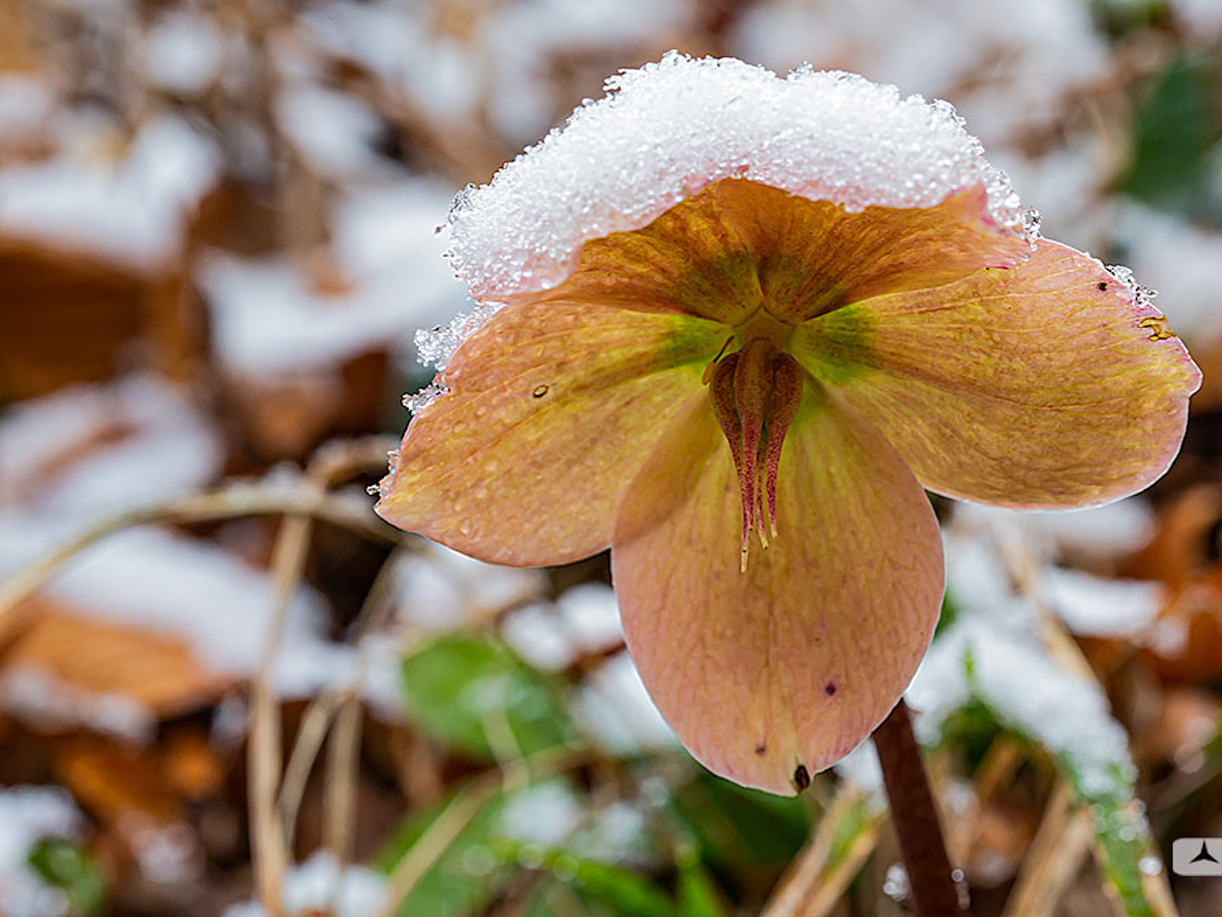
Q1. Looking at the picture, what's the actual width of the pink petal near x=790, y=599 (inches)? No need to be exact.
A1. approx. 1 inch

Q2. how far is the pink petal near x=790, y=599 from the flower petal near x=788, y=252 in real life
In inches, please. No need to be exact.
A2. approx. 1 inch

